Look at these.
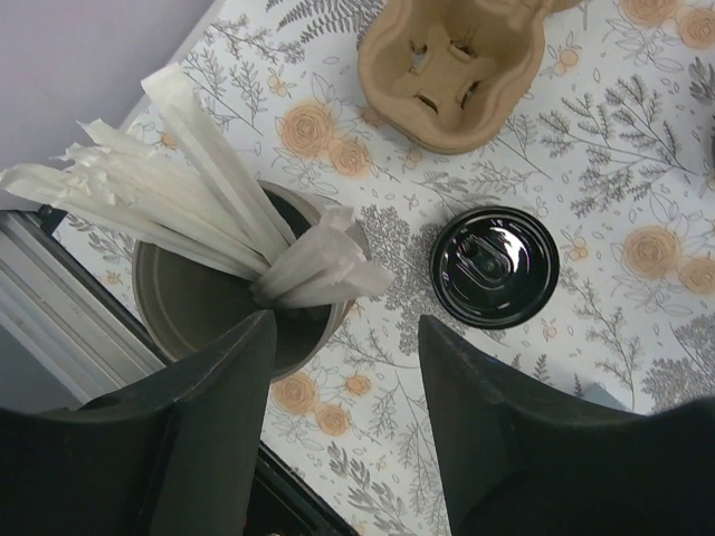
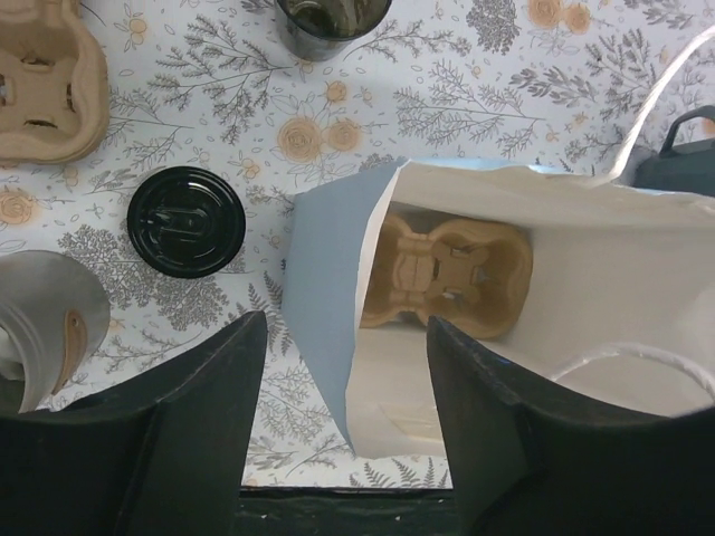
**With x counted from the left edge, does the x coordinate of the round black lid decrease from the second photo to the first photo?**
no

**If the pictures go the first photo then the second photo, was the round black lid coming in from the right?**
yes

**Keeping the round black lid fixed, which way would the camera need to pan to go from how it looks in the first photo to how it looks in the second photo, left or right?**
right

